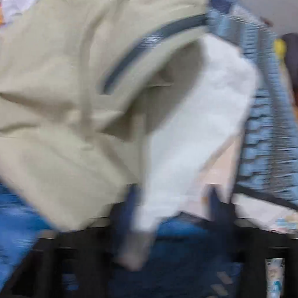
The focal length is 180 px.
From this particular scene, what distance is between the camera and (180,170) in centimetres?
12.9

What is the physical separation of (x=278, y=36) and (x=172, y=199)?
1.667 m

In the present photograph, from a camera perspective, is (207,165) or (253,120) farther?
(253,120)

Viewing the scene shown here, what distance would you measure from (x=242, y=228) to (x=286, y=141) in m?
0.146

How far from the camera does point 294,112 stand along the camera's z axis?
0.621 feet

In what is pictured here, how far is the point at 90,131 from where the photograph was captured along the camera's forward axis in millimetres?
135

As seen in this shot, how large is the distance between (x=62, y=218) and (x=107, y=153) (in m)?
0.058

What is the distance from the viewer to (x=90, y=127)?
13.5cm

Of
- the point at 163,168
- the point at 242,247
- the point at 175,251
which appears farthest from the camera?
the point at 163,168

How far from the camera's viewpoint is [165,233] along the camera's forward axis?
108mm

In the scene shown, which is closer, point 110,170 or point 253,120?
point 110,170

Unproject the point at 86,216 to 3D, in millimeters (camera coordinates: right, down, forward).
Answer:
(-41, 43, 105)

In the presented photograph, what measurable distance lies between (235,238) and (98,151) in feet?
0.350

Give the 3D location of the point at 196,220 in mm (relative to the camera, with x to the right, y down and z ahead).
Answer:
(31, 50, 114)

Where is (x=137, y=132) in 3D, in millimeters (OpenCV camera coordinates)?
(-9, -13, 141)

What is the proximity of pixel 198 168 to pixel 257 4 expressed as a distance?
1.533 meters

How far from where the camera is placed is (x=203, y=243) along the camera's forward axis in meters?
0.106

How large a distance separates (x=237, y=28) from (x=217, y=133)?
1.080 ft

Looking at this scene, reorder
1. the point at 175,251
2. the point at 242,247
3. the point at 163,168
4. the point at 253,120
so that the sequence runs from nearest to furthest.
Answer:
the point at 242,247 < the point at 175,251 < the point at 163,168 < the point at 253,120

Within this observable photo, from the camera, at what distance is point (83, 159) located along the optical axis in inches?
4.94

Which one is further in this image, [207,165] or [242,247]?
[207,165]

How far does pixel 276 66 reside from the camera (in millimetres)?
264

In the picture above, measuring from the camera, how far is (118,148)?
0.135 meters
